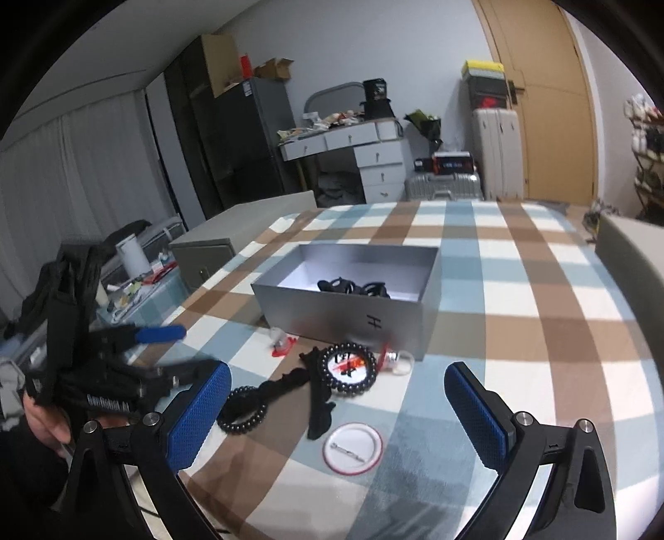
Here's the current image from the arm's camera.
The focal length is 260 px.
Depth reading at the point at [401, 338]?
20.4 centimetres
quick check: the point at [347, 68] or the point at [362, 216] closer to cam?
The point at [362, 216]
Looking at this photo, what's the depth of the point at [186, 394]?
7.7 centimetres
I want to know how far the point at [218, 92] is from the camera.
167.5 centimetres
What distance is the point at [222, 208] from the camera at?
249.8 centimetres
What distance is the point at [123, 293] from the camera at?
80.0 centimetres
